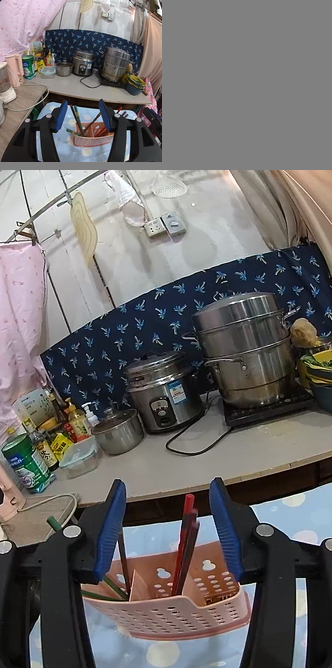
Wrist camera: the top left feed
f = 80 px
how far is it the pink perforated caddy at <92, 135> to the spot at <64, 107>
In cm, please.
22.3
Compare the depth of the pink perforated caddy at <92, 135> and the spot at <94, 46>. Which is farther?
spot at <94, 46>
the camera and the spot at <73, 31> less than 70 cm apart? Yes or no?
no
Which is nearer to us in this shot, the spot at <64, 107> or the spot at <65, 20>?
spot at <64, 107>
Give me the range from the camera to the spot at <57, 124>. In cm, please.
7.0
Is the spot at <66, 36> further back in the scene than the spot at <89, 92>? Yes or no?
yes
